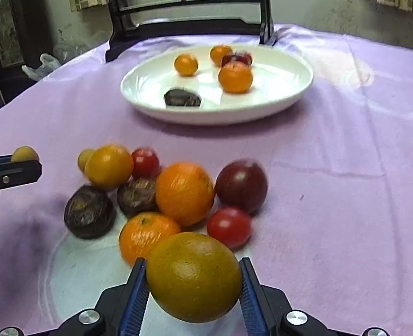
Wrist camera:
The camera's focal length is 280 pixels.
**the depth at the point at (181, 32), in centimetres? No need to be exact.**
56

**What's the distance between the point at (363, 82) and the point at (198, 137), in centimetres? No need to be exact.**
28

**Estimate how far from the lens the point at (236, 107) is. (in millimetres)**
260

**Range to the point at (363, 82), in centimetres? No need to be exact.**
36

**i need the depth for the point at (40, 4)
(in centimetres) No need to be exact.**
123

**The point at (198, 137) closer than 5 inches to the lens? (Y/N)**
N

